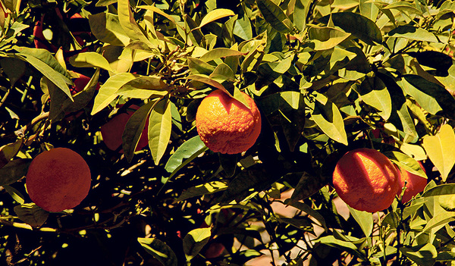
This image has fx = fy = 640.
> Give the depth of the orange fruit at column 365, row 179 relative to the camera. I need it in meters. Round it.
0.71 m or so.
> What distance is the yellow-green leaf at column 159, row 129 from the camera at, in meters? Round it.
Around 0.67 m.
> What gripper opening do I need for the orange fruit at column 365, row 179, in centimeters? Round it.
My estimate is 7 cm.
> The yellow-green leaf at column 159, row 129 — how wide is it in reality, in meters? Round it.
0.02 m, roughly.
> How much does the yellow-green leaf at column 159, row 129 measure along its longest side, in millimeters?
About 68 mm, I think.
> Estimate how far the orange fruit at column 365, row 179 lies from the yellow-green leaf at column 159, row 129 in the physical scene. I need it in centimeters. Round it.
I'd say 23 cm.
